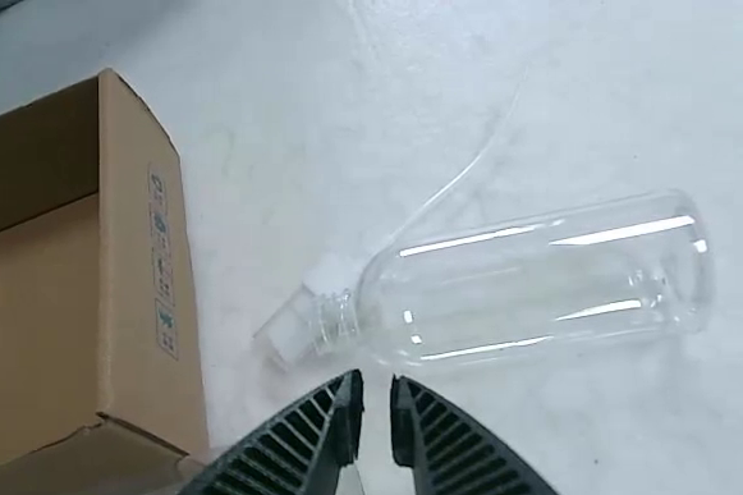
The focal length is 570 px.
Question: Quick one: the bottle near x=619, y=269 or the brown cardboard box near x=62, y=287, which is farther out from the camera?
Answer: That's the brown cardboard box.

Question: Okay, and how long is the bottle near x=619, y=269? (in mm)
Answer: Roughly 154 millimetres at its longest.

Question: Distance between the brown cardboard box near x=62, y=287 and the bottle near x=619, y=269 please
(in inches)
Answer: Approximately 8.8 inches.

